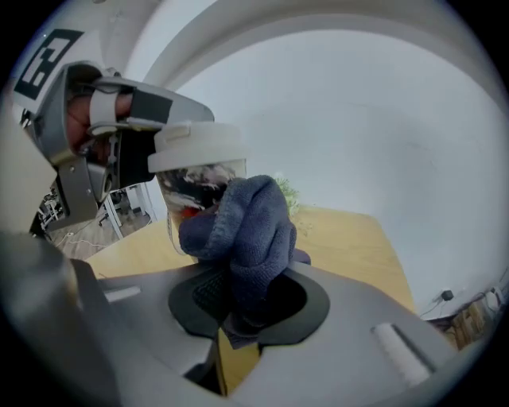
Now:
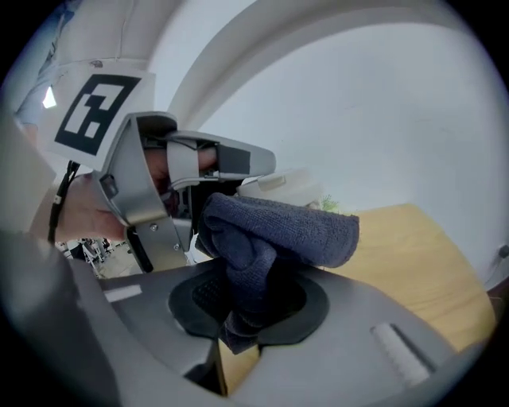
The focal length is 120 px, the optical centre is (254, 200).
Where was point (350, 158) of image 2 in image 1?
[325, 153]
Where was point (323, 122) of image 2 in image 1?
[310, 108]
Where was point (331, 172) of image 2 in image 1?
[301, 162]
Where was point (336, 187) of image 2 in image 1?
[302, 178]
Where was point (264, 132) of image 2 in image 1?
[247, 102]
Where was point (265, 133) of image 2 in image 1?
[248, 103]
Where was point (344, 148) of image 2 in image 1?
[323, 141]
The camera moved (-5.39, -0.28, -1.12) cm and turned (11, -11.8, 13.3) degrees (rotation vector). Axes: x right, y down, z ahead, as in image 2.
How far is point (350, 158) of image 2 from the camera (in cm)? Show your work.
In image 1: (325, 153)
Lens distortion: too large to triangulate
Depth by eye ≈ 29.1 cm
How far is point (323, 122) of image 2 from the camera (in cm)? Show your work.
In image 1: (310, 108)
Lens distortion: too large to triangulate
Depth by eye ≈ 30.1 cm
